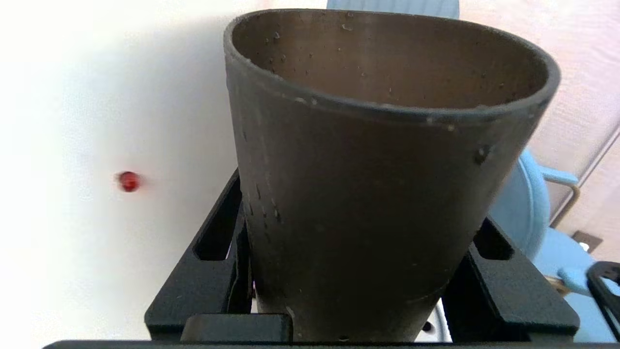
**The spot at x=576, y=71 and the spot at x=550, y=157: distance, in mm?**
approx 294mm

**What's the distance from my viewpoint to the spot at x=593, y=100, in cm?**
Somewhere near 100.4cm.

